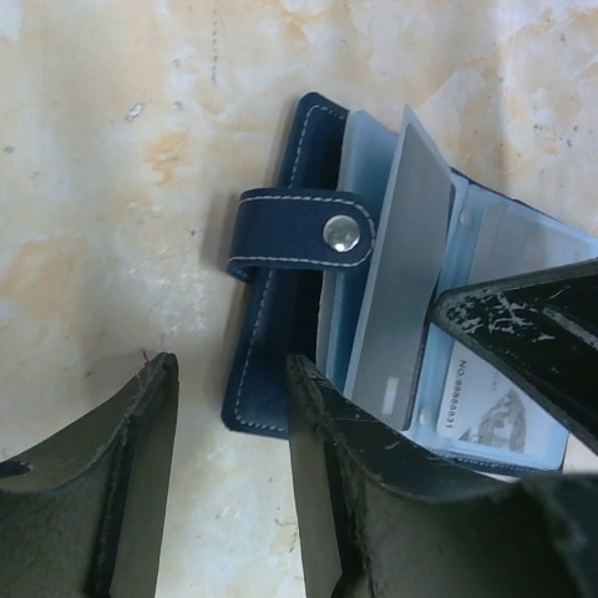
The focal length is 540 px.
[INFO] fingertip plane to the grey credit card at (x=419, y=198): 1.8 inches.
[INFO] required lateral move for the grey credit card at (x=419, y=198): Right.
